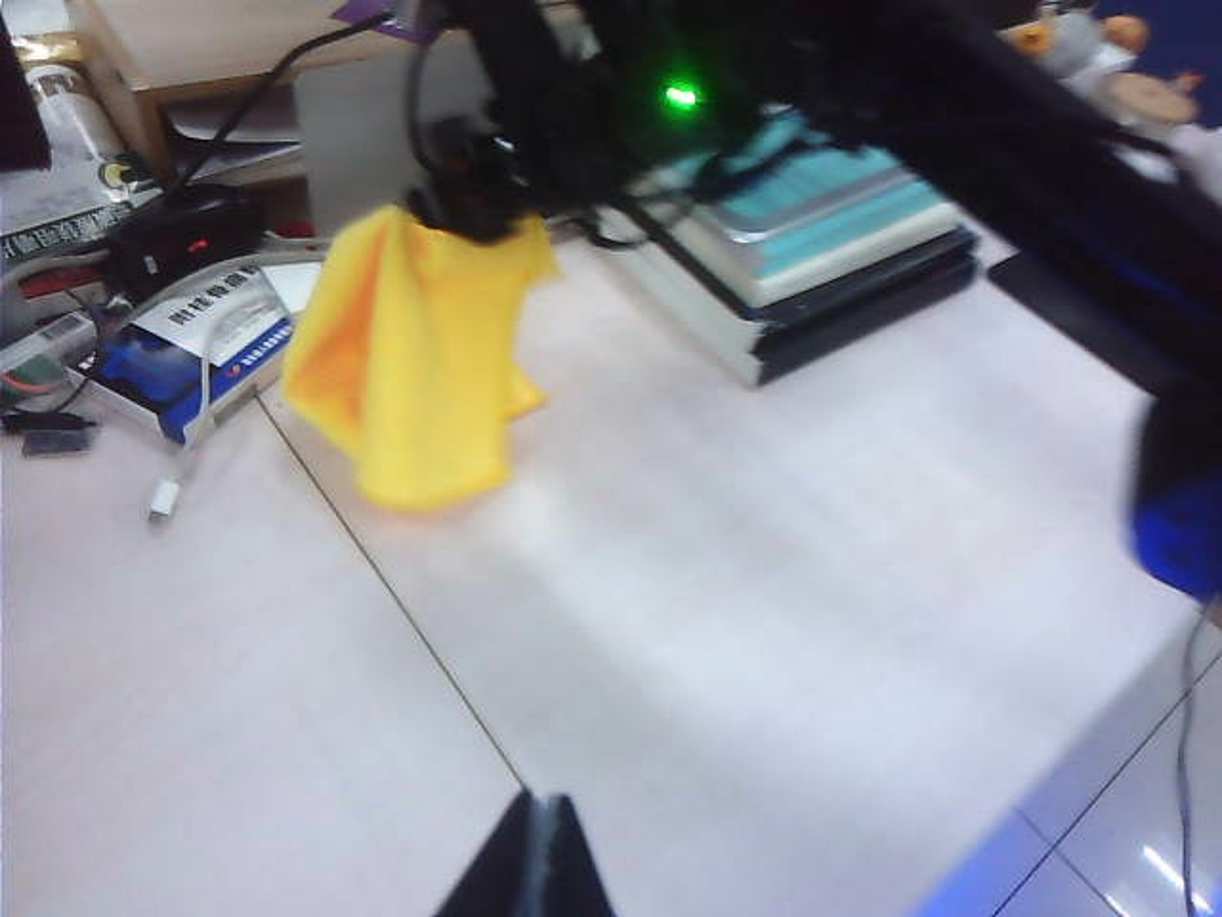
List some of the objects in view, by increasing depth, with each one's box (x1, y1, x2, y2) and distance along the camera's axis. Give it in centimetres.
1. white usb cable: [149, 252, 325, 522], 52.7 cm
2. black power adapter: [109, 183, 263, 300], 60.9 cm
3. black book: [615, 212, 978, 386], 67.3 cm

